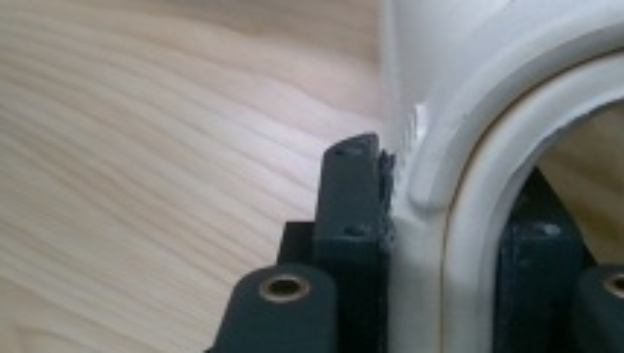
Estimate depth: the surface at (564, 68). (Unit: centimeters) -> 7.1 centimeters.
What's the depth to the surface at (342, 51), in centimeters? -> 21.7 centimeters.
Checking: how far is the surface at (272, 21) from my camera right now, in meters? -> 0.235 meters.
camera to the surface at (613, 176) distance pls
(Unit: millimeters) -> 162 millimeters.
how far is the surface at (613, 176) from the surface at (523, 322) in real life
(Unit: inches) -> 4.0 inches.
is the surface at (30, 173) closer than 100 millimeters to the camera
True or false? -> False.
